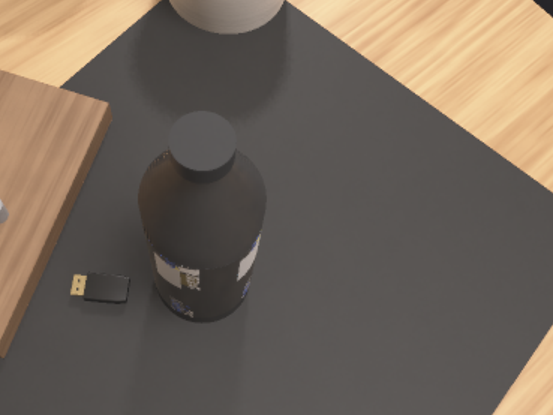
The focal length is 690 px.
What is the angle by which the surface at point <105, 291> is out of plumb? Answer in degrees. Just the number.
89
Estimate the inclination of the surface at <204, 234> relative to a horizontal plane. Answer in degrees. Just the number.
63
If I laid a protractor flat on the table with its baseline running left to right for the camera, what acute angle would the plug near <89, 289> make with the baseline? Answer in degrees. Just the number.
4
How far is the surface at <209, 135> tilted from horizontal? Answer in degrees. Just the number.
0
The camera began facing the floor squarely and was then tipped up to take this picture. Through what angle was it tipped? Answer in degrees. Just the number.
24
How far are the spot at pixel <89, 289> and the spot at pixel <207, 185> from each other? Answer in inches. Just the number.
7
